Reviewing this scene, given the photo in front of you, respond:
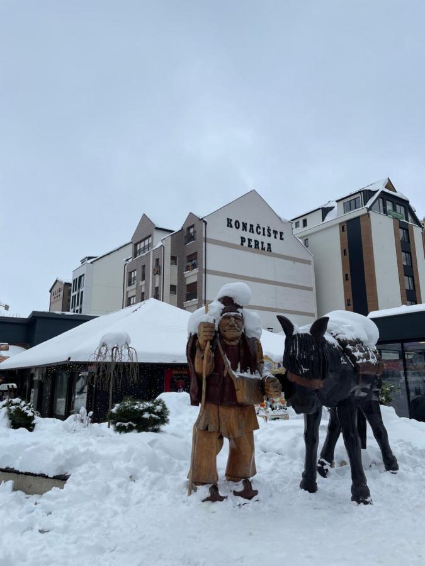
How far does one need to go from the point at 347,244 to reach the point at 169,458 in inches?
1295

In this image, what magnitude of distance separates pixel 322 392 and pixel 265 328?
27.1 meters

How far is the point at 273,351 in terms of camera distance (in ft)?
50.2

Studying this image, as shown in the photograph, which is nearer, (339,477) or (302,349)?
(302,349)

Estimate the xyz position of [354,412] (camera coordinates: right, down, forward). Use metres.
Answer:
(1.71, 1.55, 5.12)

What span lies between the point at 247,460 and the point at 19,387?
2353cm

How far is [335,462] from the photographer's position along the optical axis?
6.14m

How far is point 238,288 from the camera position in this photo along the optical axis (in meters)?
5.43

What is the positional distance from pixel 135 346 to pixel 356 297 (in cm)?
2540

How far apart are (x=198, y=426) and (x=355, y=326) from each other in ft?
8.40

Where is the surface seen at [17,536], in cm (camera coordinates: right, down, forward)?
(-180, 236, 396)

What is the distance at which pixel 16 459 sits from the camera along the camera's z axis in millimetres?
5984

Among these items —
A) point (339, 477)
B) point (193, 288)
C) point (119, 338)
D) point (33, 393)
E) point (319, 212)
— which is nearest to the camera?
point (339, 477)

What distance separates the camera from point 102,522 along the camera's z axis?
4164 mm

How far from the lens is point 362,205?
121ft

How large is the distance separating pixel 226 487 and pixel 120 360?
663 cm

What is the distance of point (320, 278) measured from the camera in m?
39.2

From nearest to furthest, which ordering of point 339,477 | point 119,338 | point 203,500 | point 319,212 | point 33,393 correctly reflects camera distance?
point 203,500
point 339,477
point 119,338
point 33,393
point 319,212

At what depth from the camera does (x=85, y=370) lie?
14789mm

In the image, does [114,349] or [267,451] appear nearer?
[267,451]

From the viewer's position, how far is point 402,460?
20.4 feet

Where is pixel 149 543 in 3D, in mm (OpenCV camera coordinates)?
(-544, 2256, 3693)

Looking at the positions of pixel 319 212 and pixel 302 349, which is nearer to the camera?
pixel 302 349
